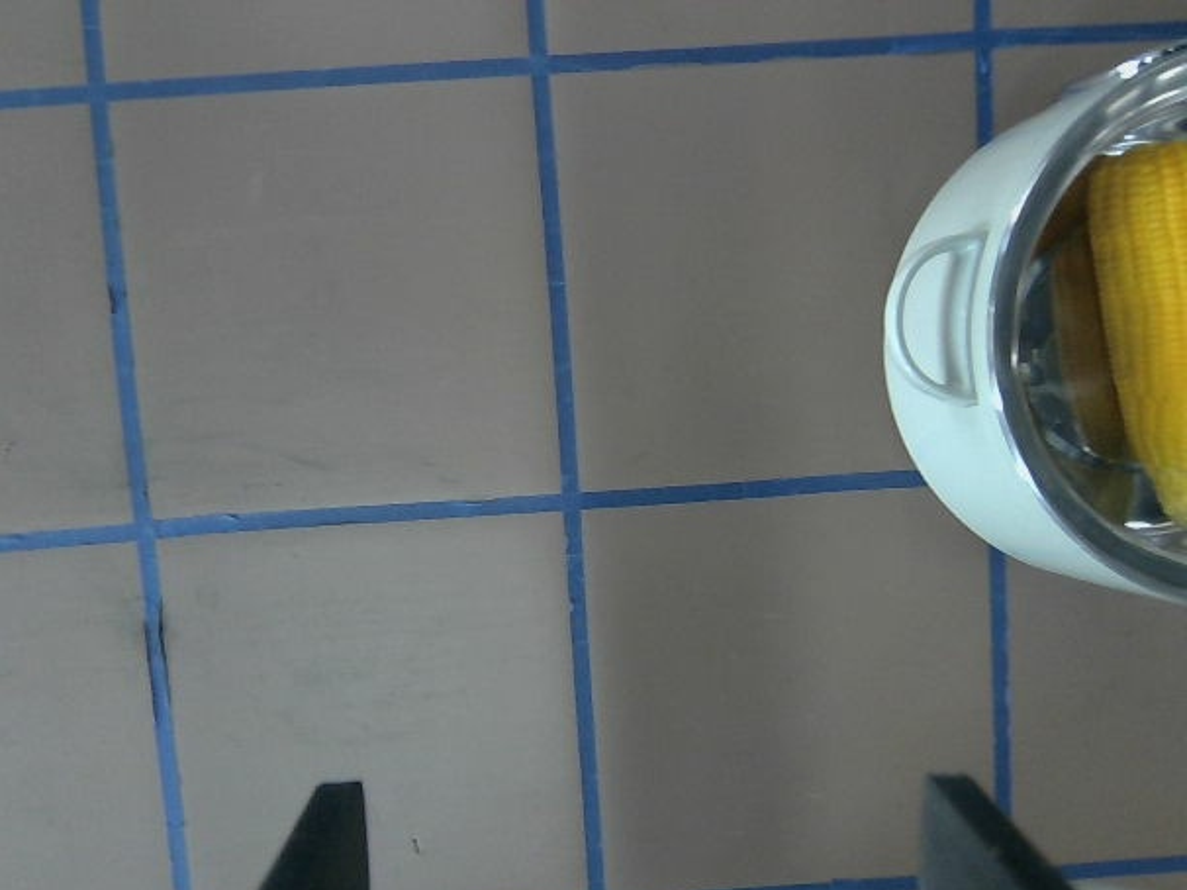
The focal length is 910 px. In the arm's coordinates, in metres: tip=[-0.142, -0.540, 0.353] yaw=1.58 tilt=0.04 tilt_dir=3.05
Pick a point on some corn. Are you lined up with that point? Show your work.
Corn: at (1137, 195)
Going straight down, the gripper lands at: (586, 533)
Error right in the picture: about 0.254 m
Error up in the picture: about 0.165 m
Picture right, in the arm's axes = (cos(yaw), sin(yaw)) = (cos(1.58), sin(1.58)) = (-0.009, 1.000)
Picture up, in the arm's axes = (-sin(yaw), cos(yaw)) = (-1.000, -0.009)
Move = error right * picture right + error up * picture up = 0.254 * (-0.009, 1.000) + 0.165 * (-1.000, -0.009) = (-0.167, 0.253) m
Goal = tip + move = (-0.142, -0.540) + (-0.167, 0.253) = (-0.309, -0.287) m
Length of the move = sqrt((-0.167)^2 + 0.253^2) = 0.303 m
Lined up (within 0.02 m)? 0.303 >= 0.02, so no
